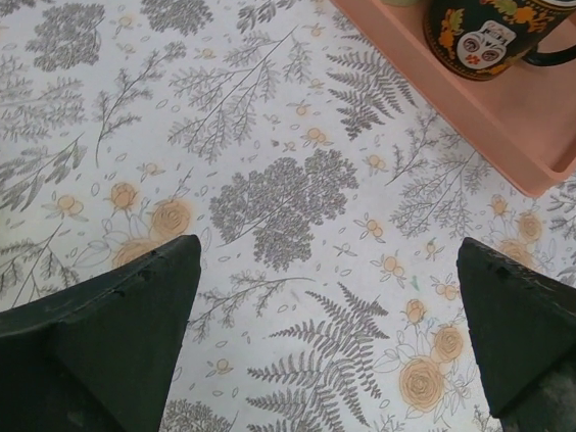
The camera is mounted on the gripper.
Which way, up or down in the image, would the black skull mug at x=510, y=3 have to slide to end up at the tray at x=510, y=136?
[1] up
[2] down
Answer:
[2] down
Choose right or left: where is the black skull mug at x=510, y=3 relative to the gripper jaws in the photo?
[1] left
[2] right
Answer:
[2] right
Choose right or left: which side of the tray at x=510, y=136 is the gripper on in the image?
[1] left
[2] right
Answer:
[1] left
